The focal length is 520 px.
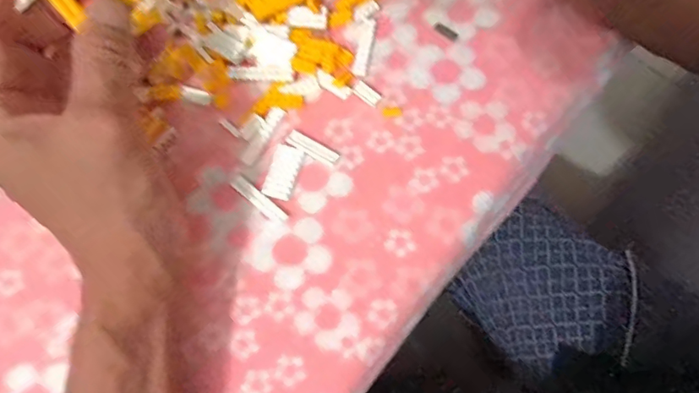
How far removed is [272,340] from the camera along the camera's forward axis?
280 mm

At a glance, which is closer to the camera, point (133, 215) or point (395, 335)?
point (133, 215)

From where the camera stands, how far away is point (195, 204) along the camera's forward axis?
302 mm

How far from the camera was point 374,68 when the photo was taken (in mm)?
324

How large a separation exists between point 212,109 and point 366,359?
17.3cm

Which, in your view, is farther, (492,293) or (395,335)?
(492,293)

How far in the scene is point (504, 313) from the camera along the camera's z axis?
53.6cm

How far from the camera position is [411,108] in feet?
1.033

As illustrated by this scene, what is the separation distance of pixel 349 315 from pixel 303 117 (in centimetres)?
12.1

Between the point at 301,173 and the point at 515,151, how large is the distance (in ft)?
0.422

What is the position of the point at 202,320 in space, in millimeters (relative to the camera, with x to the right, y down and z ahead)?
(-81, 68, 286)

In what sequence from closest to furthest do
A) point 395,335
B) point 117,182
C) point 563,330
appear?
point 117,182 → point 395,335 → point 563,330

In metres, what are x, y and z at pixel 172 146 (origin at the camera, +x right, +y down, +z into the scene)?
(-0.106, -0.030, 0.313)

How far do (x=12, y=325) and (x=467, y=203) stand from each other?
263 mm

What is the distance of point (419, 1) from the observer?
335 mm

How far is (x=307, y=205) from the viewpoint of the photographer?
0.300m

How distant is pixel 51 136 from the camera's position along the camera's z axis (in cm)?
21.0

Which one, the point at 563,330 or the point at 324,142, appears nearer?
the point at 324,142

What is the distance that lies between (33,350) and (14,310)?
0.026m

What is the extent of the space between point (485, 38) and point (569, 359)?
0.341 m

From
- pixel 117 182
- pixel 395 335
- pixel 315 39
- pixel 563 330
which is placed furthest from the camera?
pixel 563 330

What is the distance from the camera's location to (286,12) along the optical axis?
324 mm

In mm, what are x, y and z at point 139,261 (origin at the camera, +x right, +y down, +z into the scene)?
(-88, 27, 219)
